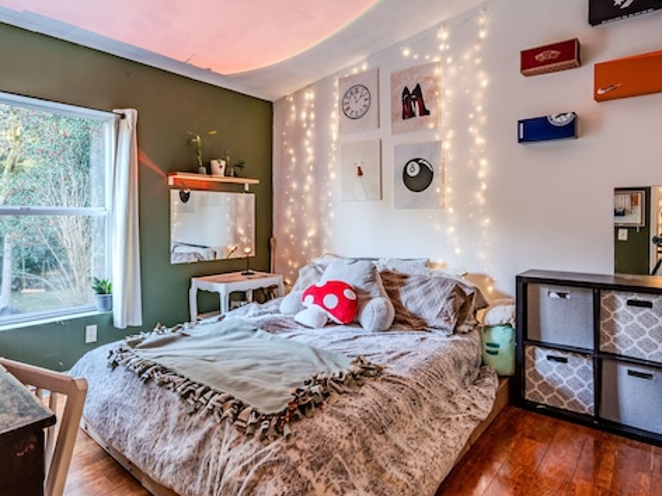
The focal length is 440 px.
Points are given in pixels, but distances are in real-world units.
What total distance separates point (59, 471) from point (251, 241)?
314 cm

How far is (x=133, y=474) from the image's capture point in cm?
198

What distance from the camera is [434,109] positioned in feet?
11.2

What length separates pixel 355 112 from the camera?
3.82 meters

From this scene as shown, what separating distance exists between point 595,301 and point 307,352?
5.44ft

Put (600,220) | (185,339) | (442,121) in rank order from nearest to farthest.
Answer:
(185,339)
(600,220)
(442,121)

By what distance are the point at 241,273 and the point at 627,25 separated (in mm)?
3264

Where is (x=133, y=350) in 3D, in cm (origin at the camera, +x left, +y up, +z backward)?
(96, -50, -209)

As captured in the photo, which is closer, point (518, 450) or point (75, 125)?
point (518, 450)

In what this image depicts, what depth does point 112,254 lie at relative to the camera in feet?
10.4

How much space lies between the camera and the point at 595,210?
9.40 ft

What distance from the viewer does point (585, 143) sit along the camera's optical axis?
9.46ft

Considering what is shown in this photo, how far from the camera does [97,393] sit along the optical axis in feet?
6.61

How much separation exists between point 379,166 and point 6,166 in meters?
2.70

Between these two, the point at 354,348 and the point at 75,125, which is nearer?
the point at 354,348

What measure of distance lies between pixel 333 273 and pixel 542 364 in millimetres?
1397

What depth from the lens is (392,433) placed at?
176 centimetres

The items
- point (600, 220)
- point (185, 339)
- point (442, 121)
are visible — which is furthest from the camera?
point (442, 121)

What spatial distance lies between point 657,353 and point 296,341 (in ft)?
6.13

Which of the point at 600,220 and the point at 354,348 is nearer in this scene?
the point at 354,348

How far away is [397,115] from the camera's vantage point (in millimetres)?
3606

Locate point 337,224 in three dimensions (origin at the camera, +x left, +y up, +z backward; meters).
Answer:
(-0.05, 0.21, -4.00)

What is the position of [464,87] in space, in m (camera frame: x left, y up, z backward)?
(-0.99, 1.20, -3.29)
